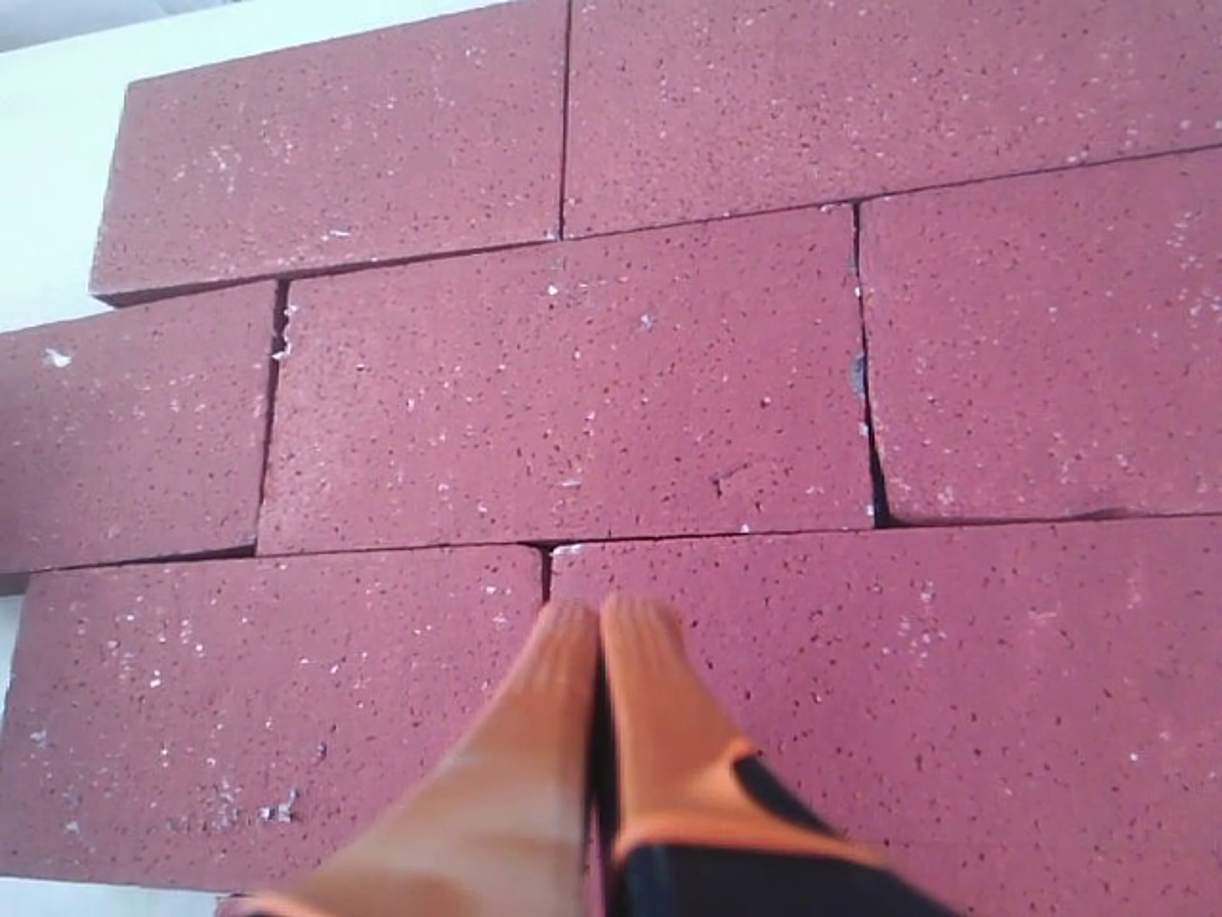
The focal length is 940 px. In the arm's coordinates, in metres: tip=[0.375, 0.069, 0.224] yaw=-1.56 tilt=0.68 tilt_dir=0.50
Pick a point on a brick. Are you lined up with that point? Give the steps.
Brick: pixel (1045, 306)
Where the gripper would land, going straight down: (812, 656)
Error right in the image ≈ 0.076 m
Error up in the image ≈ 0.111 m
Image right, in the arm's axes = (cos(yaw), sin(yaw)) = (cos(-1.56), sin(-1.56)) = (0.011, -1.000)
Image up, in the arm's axes = (-sin(yaw), cos(yaw)) = (1.000, 0.011)
Move = error right × image right + error up × image up = 0.076 × (0.011, -1.000) + 0.111 × (1.000, 0.011) = (0.112, -0.075) m
Target = tip + move = (0.375, 0.069) + (0.112, -0.075) = (0.487, -0.006) m
Distance to move = √(0.112² + (-0.075)²) = 0.135 m
Lined up (within 0.02 m)? 0.135 ≥ 0.02, so no
